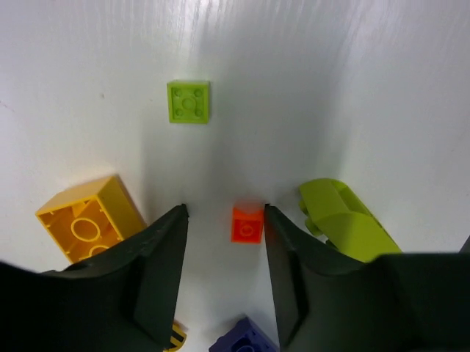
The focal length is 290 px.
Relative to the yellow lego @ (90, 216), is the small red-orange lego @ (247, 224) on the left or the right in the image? Right
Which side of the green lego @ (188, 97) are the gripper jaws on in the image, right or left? Right
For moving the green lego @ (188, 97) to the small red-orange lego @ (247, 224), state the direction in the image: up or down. Down
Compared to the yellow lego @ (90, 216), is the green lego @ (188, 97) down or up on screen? Up
